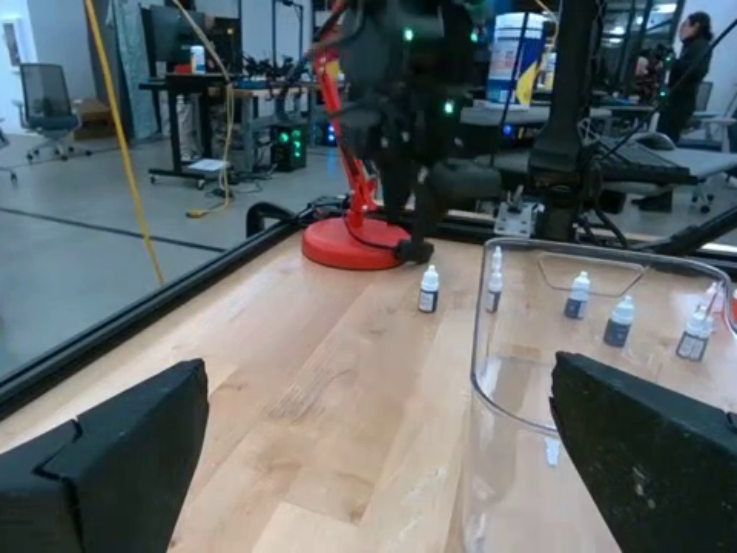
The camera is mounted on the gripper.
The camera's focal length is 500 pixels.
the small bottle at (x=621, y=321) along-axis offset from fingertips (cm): 32.1
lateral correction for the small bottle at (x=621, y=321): right
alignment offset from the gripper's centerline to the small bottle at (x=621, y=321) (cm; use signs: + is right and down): (25.8, 13.5)
